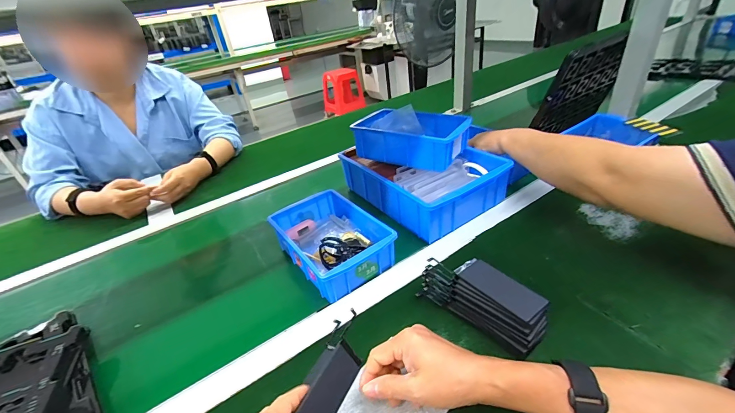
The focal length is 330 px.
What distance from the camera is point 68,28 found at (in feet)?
2.445

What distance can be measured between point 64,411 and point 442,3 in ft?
5.087

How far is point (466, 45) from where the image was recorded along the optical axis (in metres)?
0.983

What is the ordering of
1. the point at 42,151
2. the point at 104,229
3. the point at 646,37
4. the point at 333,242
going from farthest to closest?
the point at 42,151 → the point at 104,229 → the point at 646,37 → the point at 333,242

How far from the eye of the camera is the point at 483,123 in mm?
1161

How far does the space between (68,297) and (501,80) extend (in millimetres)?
1399

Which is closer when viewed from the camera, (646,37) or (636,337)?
(636,337)

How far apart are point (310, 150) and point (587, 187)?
0.680m

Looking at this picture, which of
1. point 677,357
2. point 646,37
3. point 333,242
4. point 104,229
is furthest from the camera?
point 104,229

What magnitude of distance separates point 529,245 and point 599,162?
0.152 meters

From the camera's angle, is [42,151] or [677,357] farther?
[42,151]

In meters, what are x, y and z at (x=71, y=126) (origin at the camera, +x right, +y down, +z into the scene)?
(-0.759, -0.206, 0.839)

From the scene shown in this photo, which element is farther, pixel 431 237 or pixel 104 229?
pixel 104 229

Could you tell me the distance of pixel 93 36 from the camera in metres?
0.788

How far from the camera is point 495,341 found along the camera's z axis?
0.385 metres

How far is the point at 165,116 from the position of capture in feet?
3.105

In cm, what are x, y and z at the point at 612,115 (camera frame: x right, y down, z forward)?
(56.0, -20.8, 74.7)

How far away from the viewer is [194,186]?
806 mm

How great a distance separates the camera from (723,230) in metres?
0.376

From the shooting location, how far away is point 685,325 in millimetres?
373

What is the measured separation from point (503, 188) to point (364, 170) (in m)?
0.263

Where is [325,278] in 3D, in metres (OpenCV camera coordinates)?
(-0.055, 0.095, 0.430)

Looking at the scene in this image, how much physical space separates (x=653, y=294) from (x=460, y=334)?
0.247 m
